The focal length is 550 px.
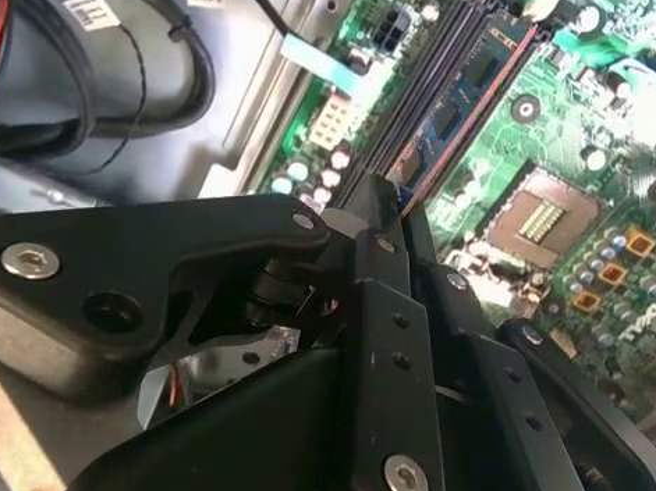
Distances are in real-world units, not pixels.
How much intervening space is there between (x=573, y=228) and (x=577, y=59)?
7.5 cm

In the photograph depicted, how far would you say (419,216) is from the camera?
145 millimetres

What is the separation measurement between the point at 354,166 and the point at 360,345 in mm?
149

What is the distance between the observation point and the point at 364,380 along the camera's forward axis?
0.246 feet

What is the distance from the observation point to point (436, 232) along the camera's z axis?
247 mm

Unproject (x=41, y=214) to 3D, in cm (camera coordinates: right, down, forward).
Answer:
(-4.0, -0.4, 8.0)

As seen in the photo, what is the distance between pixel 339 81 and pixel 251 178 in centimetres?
7.3

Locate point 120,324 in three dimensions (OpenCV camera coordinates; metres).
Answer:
(-0.026, 0.010, 0.072)

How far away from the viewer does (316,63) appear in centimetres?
19.3

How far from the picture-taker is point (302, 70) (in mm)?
220

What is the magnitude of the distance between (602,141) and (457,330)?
15.8 centimetres

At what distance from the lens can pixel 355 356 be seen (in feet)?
0.27

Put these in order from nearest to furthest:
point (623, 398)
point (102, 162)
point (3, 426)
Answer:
1. point (3, 426)
2. point (102, 162)
3. point (623, 398)

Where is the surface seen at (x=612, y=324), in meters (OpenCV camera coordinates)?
(0.144, 0.041, 0.271)

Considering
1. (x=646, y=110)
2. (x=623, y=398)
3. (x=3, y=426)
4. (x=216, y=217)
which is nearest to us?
(x=3, y=426)

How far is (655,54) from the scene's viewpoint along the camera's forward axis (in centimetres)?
19.8

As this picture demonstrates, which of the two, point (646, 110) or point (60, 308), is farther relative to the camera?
point (646, 110)

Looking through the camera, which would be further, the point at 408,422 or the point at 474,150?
the point at 474,150

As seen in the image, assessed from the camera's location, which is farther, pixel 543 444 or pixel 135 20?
pixel 135 20

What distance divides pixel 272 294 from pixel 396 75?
0.422 ft

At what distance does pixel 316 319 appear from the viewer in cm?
11.2

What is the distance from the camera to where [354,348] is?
0.275 feet

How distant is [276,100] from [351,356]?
6.57 inches
